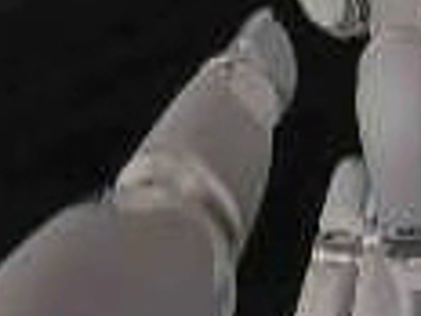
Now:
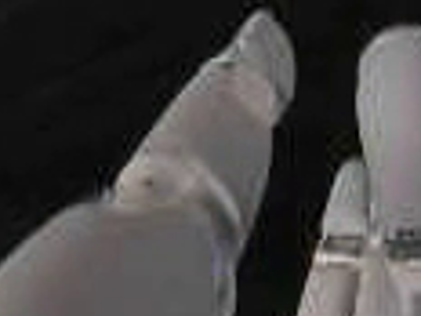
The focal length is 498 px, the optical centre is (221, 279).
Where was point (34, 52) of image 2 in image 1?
[39, 41]
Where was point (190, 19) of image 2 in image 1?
[194, 10]
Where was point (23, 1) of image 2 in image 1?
out of view
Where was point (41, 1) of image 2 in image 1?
out of view
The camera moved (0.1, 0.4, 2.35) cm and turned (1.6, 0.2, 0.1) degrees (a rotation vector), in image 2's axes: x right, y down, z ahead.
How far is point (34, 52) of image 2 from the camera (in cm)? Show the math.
Match in image 1: (39, 41)
Lens distortion: too large to triangulate
Depth ~ 103.8 cm
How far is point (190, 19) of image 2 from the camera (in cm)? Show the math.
Match in image 1: (194, 10)
Lens distortion: too large to triangulate
Depth ~ 92.3 cm
